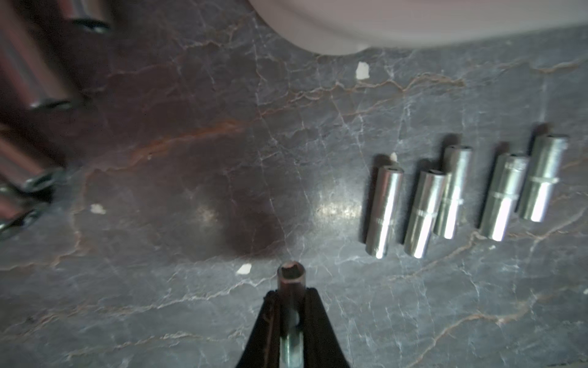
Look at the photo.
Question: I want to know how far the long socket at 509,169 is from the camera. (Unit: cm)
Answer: 10.9 cm from the camera.

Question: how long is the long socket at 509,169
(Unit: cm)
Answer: About 4.7 cm, I think.

